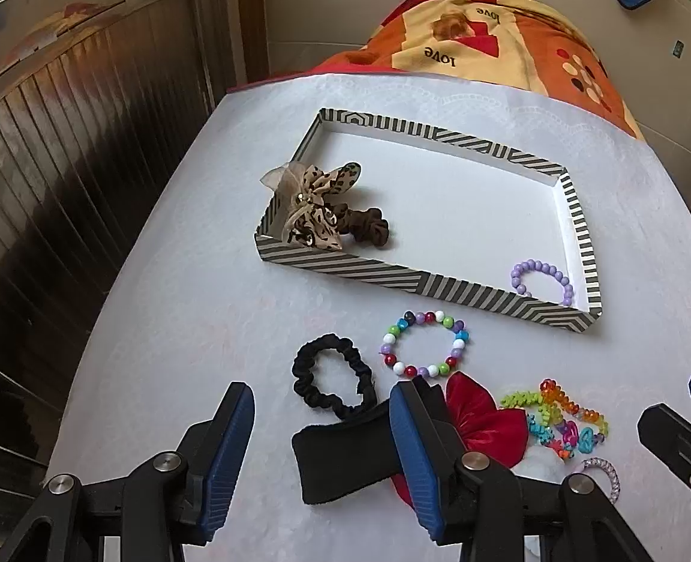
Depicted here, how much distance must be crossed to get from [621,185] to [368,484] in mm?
572

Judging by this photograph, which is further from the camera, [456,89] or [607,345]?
[456,89]

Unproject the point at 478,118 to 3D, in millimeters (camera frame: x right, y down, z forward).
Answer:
(190, -230, 464)

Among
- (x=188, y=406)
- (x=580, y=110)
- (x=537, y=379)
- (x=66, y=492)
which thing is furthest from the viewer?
(x=580, y=110)

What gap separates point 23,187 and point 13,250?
0.218 feet

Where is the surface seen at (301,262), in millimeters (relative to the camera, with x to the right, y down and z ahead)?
(-39, -16, 327)

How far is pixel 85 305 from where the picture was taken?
396 millimetres

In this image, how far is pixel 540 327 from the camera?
1.032 ft

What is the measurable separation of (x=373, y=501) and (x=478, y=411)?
0.10m

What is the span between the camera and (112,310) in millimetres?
294

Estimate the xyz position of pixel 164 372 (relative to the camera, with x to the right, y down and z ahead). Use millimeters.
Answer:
(-146, 73, 267)

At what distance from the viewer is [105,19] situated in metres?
0.30

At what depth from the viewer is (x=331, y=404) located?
0.26 metres

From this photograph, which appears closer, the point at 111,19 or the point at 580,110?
the point at 111,19

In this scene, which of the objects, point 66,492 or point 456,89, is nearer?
point 66,492

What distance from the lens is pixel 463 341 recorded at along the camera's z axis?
301mm

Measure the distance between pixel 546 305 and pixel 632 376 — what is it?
14.2cm

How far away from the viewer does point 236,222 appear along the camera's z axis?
0.37 meters

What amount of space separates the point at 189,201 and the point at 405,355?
0.927ft

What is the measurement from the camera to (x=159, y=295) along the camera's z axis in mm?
309

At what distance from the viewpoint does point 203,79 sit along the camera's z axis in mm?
606

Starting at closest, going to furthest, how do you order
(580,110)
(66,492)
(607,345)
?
(66,492)
(607,345)
(580,110)

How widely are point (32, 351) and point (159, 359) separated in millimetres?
198
